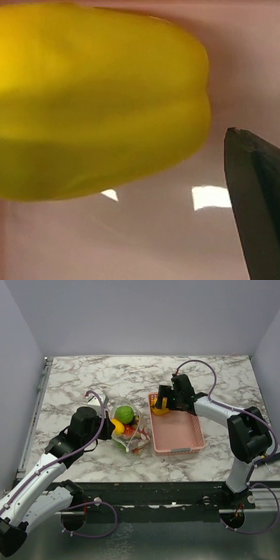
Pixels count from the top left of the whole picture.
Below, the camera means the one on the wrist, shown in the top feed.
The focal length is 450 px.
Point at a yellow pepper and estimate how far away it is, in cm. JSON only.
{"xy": [77, 100], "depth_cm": 13.9}
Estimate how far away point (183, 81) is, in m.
0.149
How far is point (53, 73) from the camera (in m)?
0.136
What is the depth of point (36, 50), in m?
0.136
